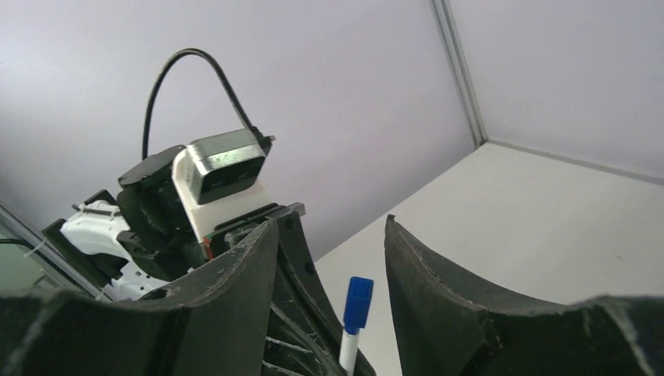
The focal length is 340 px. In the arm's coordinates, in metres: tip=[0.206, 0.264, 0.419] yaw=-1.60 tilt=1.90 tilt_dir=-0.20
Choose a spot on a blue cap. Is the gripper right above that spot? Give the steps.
Blue cap: pixel (360, 287)
Spot straight below the gripper: (369, 287)
Offset right in the image ≈ -0.004 m
Offset up in the image ≈ 0.001 m
Image right, in the arm's axes = (cos(yaw), sin(yaw)) = (cos(-1.60), sin(-1.60)) = (-0.029, -1.000)
Image up, in the arm's axes = (-sin(yaw), cos(yaw)) = (1.000, -0.029)
Move = offset right × image right + offset up × image up = -0.004 × (-0.029, -1.000) + 0.001 × (1.000, -0.029) = (0.001, 0.004) m
Target = tip + move = (0.206, 0.264) + (0.001, 0.004) = (0.207, 0.268) m
Length of the move = √(0.001² + 0.004²) = 0.004 m
Lined up (within 0.02 m)? 0.004 < 0.02, so yes
